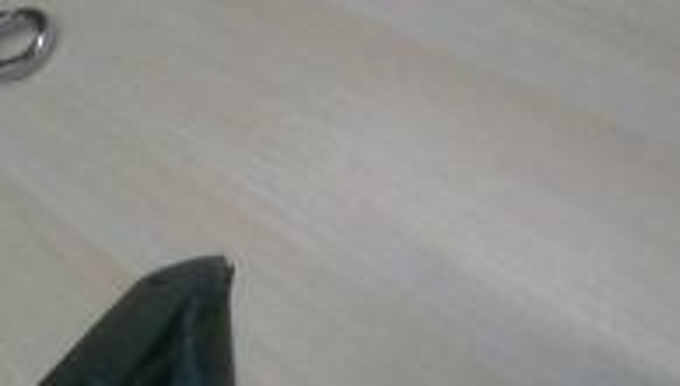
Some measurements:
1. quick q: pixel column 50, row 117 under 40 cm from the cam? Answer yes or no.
yes
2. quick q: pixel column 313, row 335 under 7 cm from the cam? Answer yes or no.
no
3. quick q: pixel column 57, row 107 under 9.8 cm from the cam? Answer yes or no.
no
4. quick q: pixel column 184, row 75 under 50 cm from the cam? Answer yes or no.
yes
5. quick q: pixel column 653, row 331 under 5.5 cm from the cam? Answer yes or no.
no
